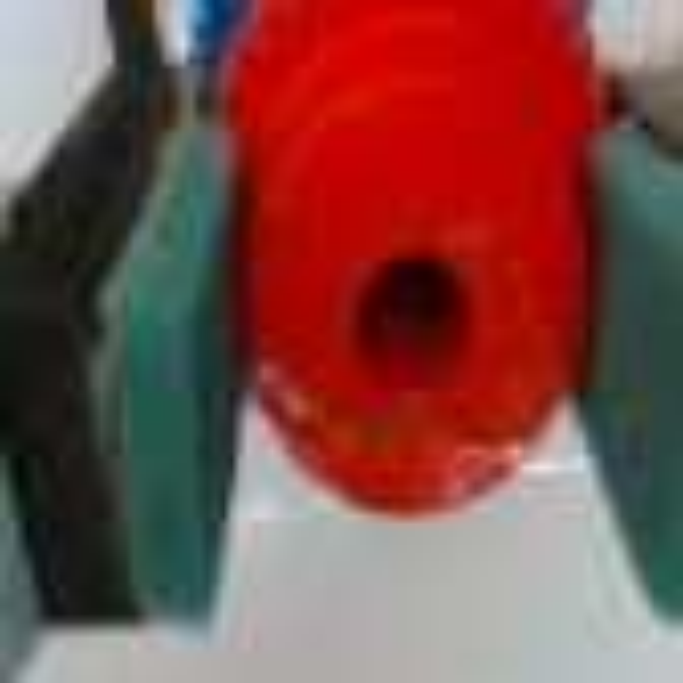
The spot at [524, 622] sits 0.44 m from the camera.
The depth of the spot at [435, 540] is 0.42 m.
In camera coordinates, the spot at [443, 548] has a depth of 0.42 m.
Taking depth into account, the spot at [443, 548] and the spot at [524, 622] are 0.10 m apart.
